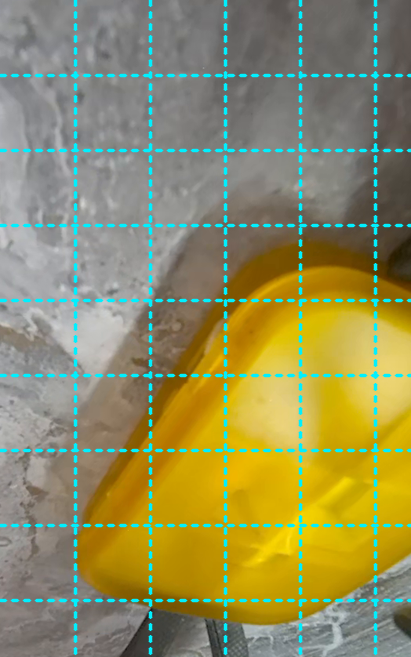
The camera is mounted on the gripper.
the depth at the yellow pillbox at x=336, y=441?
Looks like 10 cm.
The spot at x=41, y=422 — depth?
About 12 cm.
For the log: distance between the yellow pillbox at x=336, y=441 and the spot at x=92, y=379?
I'd say 5 cm.
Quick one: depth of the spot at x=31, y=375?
Maybe 11 cm.
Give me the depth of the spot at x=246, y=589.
13 cm or so.
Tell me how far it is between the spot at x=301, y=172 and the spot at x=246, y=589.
I'd say 10 cm.
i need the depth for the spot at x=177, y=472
The camera is 10 cm from the spot at x=177, y=472.
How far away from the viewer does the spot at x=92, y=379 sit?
I'd say 11 cm.
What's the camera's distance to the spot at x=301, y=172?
Around 10 cm.
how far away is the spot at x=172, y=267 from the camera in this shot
Maybe 10 cm.
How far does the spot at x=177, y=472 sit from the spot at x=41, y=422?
Looks like 4 cm.
